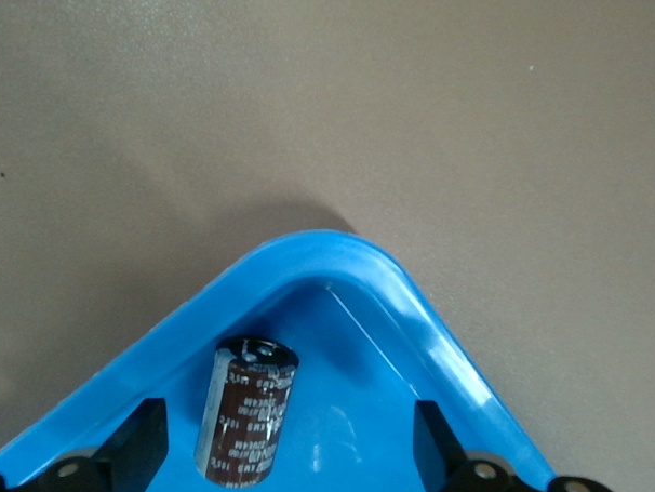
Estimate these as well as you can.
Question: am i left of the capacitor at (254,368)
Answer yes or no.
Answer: no

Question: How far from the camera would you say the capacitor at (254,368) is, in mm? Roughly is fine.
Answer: approximately 138 millimetres

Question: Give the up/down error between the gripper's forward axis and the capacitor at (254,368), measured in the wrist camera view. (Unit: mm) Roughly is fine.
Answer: up 30 millimetres

